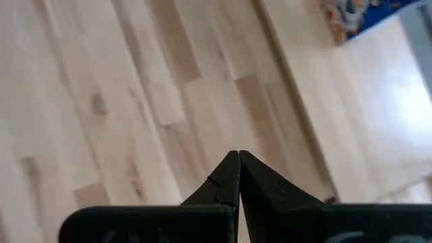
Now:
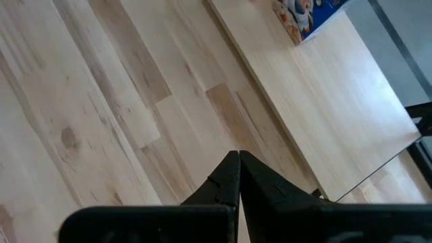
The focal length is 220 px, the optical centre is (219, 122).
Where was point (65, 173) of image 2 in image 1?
[90, 137]
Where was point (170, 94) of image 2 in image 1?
[200, 76]
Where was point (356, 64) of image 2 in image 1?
[397, 75]
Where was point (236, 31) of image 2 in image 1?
[277, 22]
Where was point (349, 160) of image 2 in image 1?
[372, 173]
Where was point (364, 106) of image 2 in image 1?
[398, 120]
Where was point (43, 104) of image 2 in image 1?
[78, 68]
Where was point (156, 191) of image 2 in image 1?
[172, 168]
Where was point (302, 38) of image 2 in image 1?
[346, 39]
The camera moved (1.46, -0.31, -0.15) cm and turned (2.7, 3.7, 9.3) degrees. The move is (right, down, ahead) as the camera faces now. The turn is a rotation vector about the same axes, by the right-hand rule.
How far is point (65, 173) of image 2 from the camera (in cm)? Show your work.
Match in image 1: (90, 137)
Lens distortion: small
Without the rotation = (90, 137) rotated by (-2.7, -3.7, -9.3) degrees = (74, 171)
Disparity in x = 74 - 65 = 9 px, too small to triangulate
Estimated depth ~ 29.3 cm
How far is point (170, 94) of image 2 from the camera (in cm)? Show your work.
Match in image 1: (200, 76)
Lens distortion: small
Without the rotation = (200, 76) rotated by (-2.7, -3.7, -9.3) degrees = (179, 91)
Disparity in x = 179 - 170 = 9 px, too small to triangulate
Estimated depth ~ 33.6 cm
